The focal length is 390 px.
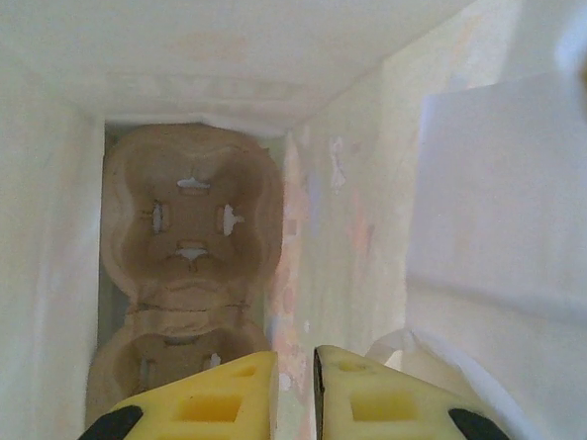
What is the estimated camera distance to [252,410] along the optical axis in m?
0.06

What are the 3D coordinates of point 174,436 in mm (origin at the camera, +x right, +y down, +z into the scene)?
(-18, 33, 58)

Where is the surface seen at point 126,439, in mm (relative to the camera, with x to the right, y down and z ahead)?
(-24, 32, 56)

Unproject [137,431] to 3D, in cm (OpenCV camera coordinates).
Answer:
(-2.4, 3.2, 5.8)

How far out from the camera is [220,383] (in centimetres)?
7.2

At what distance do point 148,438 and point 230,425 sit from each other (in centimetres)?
1.2

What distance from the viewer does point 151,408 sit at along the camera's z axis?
0.209 ft

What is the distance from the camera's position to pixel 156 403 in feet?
0.21

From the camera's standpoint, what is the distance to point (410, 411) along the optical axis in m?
0.07

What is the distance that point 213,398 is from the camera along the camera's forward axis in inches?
2.79

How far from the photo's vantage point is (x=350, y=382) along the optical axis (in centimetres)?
7.2

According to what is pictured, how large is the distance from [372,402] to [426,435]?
14mm

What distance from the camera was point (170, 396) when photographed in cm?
6.8

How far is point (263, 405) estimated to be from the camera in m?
0.07
